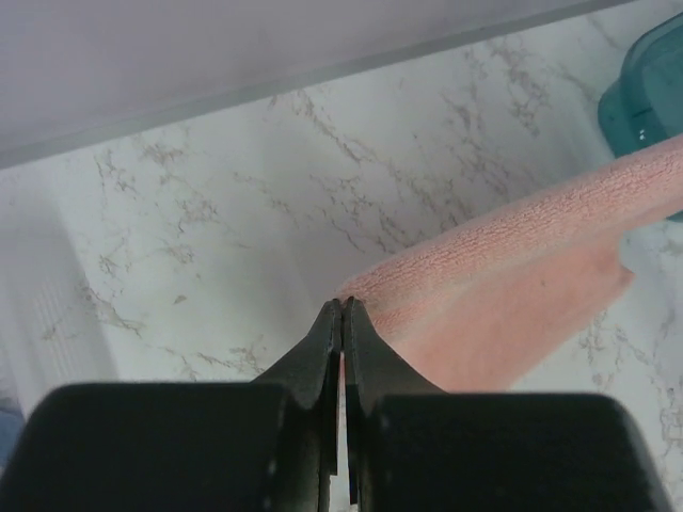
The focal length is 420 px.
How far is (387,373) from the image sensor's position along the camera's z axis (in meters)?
0.08

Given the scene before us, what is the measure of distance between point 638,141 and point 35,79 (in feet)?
1.91

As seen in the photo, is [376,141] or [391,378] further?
[376,141]

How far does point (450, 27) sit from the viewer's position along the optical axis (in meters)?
0.49

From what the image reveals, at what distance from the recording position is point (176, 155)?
16.30 inches

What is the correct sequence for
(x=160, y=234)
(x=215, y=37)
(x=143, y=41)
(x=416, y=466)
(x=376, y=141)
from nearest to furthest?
1. (x=416, y=466)
2. (x=143, y=41)
3. (x=215, y=37)
4. (x=160, y=234)
5. (x=376, y=141)

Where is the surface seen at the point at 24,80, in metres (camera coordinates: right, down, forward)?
(-0.250, -0.137, 0.319)

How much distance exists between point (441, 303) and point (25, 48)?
34.1cm

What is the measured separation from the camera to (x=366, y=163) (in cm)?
45.3

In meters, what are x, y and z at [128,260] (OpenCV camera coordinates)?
(-0.204, 0.003, 0.386)

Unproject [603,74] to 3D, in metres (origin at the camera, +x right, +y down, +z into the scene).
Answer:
(0.338, -0.243, 0.547)

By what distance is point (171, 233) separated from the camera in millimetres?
399

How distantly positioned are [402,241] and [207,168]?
213mm

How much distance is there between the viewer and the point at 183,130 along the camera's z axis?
1.378ft

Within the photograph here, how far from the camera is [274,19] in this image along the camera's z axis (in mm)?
366

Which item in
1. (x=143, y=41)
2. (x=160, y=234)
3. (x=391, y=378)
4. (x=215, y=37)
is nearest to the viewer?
(x=391, y=378)

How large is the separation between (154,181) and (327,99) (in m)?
0.20

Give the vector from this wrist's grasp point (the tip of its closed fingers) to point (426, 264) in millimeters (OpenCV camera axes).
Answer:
(31, -16, 7)

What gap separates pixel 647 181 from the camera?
0.18m

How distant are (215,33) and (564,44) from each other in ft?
1.47

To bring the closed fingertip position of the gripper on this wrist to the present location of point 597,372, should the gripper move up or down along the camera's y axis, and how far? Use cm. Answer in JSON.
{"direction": "down", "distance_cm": 11.0}

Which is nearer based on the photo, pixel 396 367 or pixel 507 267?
pixel 396 367

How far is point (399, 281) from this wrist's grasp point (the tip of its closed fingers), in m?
0.02

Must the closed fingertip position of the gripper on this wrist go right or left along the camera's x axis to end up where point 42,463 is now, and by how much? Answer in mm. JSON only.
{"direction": "left", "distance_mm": 21}

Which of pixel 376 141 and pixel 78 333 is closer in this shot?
pixel 78 333

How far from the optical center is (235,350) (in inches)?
15.36

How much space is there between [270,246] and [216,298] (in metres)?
0.07
